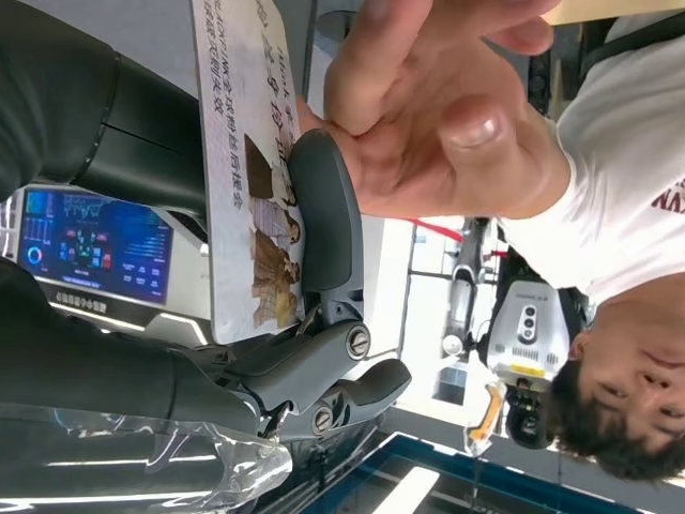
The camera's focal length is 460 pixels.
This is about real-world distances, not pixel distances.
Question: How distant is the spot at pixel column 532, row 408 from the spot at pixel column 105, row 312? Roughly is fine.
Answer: Best guess: 5.6 m.

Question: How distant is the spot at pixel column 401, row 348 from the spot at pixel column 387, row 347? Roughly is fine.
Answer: Best guess: 0.2 m.

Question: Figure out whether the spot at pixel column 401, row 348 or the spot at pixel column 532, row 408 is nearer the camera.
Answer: The spot at pixel column 532, row 408 is in front.

